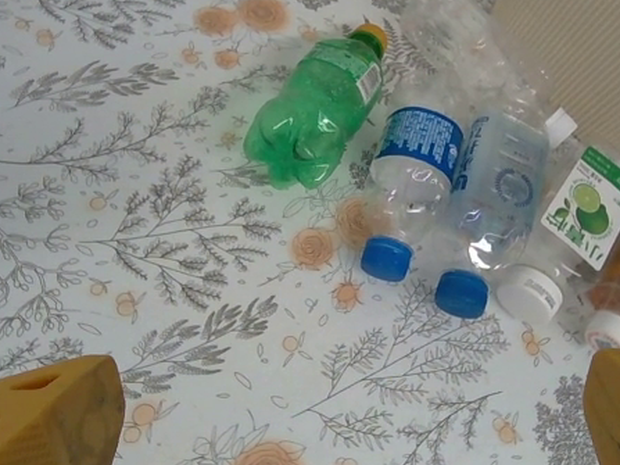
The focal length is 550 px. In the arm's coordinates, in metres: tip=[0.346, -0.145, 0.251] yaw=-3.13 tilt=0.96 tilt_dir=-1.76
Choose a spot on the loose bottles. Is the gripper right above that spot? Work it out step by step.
Loose bottles: at (459, 190)
Going straight down, the gripper lands at: (237, 442)
Gap right in the picture ~ 0.130 m
Gap up in the picture ~ 0.151 m
Picture right, in the arm's axes = (cos(yaw), sin(yaw)) = (cos(-3.13), sin(-3.13)) = (-1.000, -0.012)
Picture up, in the arm's axes = (-sin(yaw), cos(yaw)) = (0.012, -1.000)
Move = gap right * picture right + gap up * picture up = 0.130 * (-1.000, -0.012) + 0.151 * (0.012, -1.000) = (-0.128, -0.153) m
Goal = tip + move = (0.346, -0.145) + (-0.128, -0.153) = (0.218, -0.298) m
Length of the move = sqrt((-0.128)**2 + (-0.153)**2) = 0.199 m
Lined up (within 0.02 m)? 0.199 >= 0.02, so no
